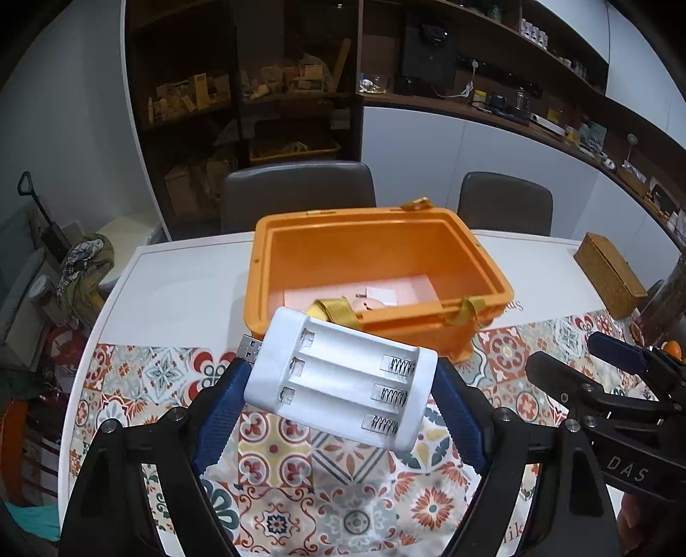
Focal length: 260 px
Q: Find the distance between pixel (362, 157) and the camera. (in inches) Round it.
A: 33in
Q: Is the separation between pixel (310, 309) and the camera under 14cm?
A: No
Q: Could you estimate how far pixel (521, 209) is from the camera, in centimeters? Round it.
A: 60cm
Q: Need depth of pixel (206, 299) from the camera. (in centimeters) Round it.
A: 43cm
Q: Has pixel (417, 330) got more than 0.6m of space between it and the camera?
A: No
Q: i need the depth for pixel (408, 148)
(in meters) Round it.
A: 0.82m
